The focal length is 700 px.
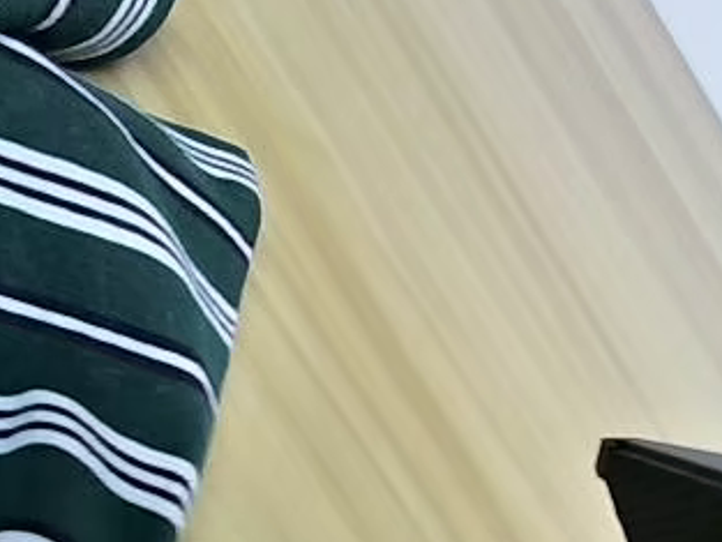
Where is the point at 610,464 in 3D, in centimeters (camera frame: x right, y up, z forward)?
(3.3, -2.6, 9.6)

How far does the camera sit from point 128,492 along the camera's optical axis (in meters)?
0.096

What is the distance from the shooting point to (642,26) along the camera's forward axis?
535mm

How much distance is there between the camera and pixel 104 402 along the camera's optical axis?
10.0 cm

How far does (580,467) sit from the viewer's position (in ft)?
0.724

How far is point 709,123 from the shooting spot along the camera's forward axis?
0.566 metres

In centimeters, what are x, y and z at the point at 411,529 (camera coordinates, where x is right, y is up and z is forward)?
(1.2, -5.8, 15.3)

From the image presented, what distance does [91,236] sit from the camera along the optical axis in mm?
109

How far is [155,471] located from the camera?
101 millimetres

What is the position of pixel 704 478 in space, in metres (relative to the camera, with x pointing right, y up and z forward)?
(0.036, -0.022, 0.077)

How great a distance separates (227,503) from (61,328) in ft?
0.141

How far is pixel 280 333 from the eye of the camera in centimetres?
15.4

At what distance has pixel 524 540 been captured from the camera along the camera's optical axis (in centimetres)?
18.1

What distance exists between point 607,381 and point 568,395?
33mm

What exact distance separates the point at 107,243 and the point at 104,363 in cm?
2.0
